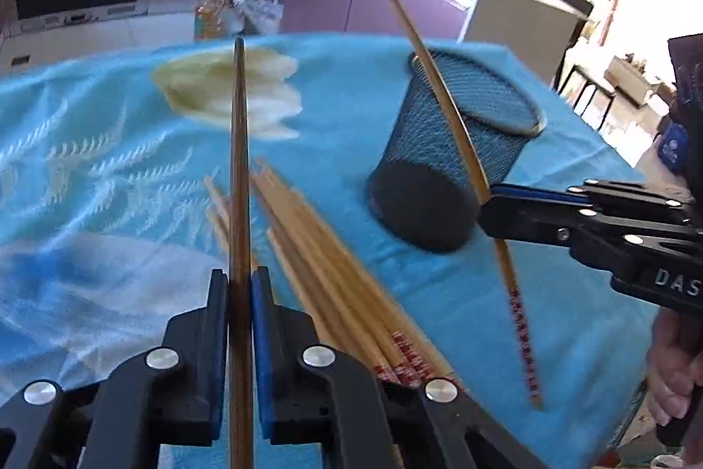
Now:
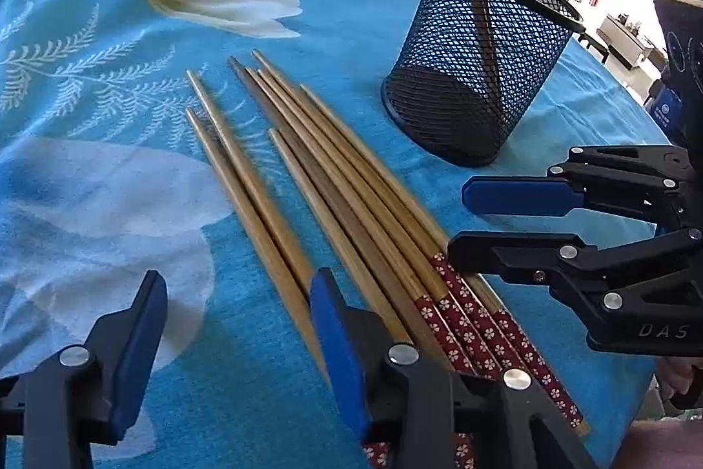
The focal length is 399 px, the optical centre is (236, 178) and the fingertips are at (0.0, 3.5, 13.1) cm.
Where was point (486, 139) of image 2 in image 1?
[456, 226]
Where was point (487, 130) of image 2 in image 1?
[457, 218]
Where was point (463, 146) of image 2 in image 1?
[434, 234]
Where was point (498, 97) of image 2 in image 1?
[468, 188]
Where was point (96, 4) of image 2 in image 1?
[124, 103]
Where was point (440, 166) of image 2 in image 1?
[412, 253]
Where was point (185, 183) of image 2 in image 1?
[199, 274]
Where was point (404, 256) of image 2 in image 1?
[371, 334]
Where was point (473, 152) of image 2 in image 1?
[443, 238]
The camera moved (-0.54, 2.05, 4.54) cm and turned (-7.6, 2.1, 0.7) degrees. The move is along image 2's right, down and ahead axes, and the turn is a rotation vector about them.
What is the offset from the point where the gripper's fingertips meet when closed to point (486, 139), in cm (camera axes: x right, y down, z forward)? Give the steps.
Same point in image 1: (456, 226)
Lens distortion: too large to triangulate
Depth by eye ≈ 17.3 cm
Right of the camera ≈ 12.7 cm
Down from the camera ≈ -2.0 cm
From the fingertips = (right, down, depth) − fingertips = (12.7, -2.0, 17.3) − (0.0, 3.5, 13.1) = (12.7, -5.5, 4.2) cm
Between the fingers? no
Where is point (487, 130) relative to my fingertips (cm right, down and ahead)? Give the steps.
Same point in image 1: (457, 218)
Lens distortion: too large to triangulate
Depth by eye ≈ 16.9 cm
Right of the camera ≈ 12.4 cm
Down from the camera ≈ -2.4 cm
From the fingertips = (right, down, depth) − fingertips = (12.4, -2.4, 16.9) − (0.0, 3.5, 13.1) = (12.4, -5.9, 3.8) cm
Between the fingers? no
